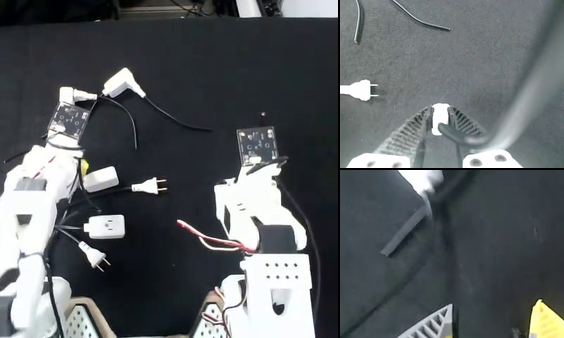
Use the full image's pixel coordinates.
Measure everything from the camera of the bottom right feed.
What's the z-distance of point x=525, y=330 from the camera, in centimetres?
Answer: 15.0 cm.
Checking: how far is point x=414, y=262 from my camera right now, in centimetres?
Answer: 17.9 cm.
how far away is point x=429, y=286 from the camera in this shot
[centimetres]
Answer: 17.2 cm.
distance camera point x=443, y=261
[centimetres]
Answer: 17.3 cm.
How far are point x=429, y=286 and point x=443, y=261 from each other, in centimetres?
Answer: 1.7 cm.
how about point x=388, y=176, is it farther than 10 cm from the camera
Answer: Yes.
